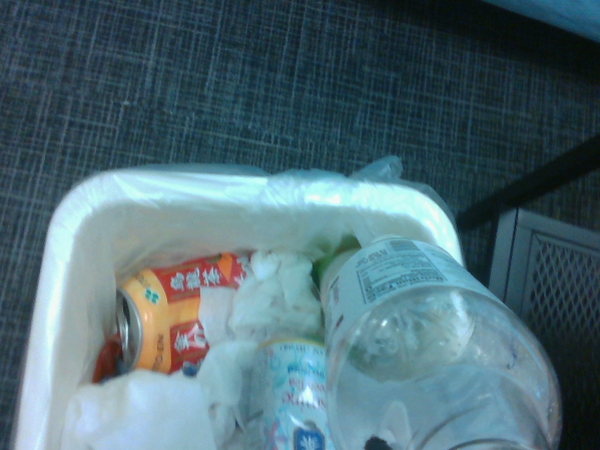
Query: Guess how far point (241, 278) is from the lens. Tell me briefly.
Result: The camera is 44.4 centimetres from point (241, 278).
Query: distance from camera to the bin seen at (66, 252)? Tell me briefly.
Result: About 33.1 centimetres from the camera.
Query: For this image, is the camera closer to point (595, 243) or not, when compared with point (519, 115)?
Result: Yes
Query: Can you tell me which is farther away, point (52, 294) or point (570, 258)? Tell me briefly.
Result: Point (570, 258) is further.
Query: Camera-to-point (488, 132) range? Tell me briefly.
Result: Estimated at 82.0 centimetres.
